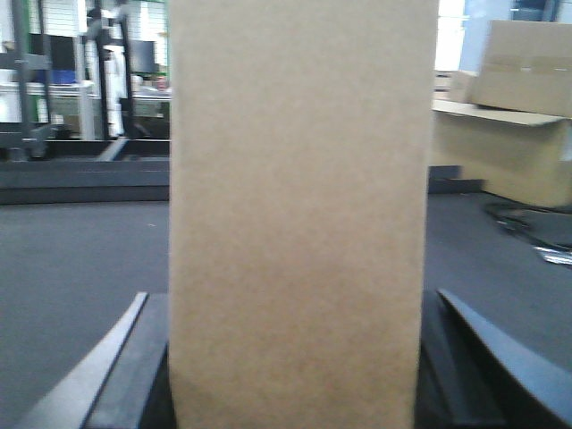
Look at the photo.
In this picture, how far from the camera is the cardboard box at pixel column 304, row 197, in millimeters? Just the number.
85
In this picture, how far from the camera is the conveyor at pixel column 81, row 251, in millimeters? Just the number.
799
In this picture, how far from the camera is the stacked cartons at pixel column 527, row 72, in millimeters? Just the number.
1151
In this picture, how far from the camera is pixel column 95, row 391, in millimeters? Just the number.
74
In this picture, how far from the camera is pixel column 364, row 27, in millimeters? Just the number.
82
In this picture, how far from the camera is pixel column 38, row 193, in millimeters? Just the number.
1083
